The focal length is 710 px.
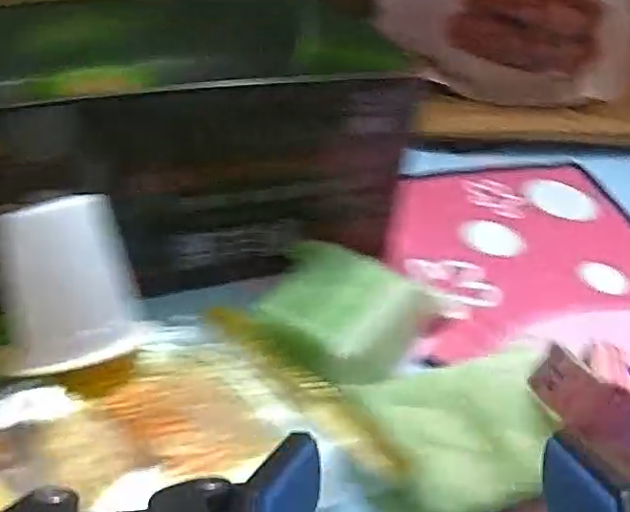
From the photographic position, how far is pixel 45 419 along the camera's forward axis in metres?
0.18

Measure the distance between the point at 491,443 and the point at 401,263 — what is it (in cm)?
12.0

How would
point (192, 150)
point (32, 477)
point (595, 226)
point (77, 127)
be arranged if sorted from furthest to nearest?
point (595, 226) → point (192, 150) → point (77, 127) → point (32, 477)

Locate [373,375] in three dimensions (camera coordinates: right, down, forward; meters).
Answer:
(0.019, 0.039, 0.232)

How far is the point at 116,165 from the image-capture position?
0.23m

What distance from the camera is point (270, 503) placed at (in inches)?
3.94

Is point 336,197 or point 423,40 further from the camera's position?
point 423,40

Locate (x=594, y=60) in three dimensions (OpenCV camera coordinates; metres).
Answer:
(0.189, -0.138, 0.453)

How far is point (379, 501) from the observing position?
20.5 centimetres

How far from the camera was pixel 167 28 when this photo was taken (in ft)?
1.10

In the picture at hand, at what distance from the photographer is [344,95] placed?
0.821ft

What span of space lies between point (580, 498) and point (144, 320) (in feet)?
0.61

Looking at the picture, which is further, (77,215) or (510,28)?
(510,28)

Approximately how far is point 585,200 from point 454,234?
9.7 centimetres

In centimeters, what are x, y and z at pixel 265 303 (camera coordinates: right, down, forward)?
(-1.7, 1.6, 24.4)

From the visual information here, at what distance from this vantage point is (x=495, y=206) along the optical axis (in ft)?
1.17

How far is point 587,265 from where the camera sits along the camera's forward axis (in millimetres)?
323

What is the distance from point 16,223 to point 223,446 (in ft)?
0.29

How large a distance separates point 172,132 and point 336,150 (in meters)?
0.06

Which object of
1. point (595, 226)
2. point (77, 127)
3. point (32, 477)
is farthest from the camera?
point (595, 226)

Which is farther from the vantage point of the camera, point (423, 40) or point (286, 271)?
point (423, 40)

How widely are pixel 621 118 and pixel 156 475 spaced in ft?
1.35

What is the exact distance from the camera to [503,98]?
0.45 metres
